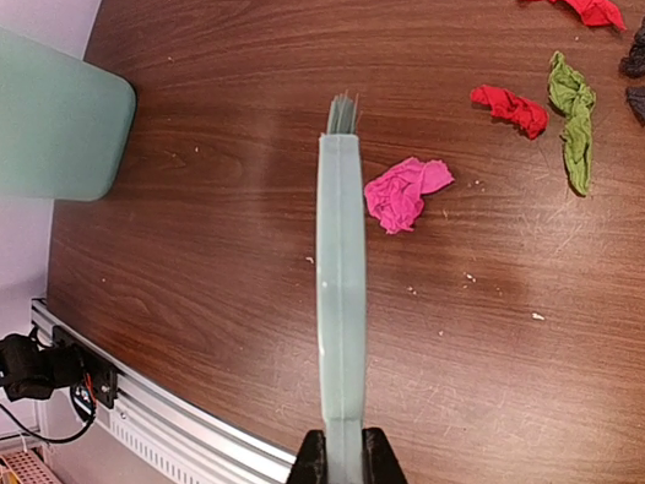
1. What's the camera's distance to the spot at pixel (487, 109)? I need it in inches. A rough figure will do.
12 inches
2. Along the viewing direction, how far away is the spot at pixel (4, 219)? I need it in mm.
568 millimetres
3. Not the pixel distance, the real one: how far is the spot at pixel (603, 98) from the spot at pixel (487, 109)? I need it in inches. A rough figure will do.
4 inches
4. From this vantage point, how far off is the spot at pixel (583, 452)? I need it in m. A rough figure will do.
0.25 metres
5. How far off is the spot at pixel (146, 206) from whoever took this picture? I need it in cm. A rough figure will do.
49 centimetres
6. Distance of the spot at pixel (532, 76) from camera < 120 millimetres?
no
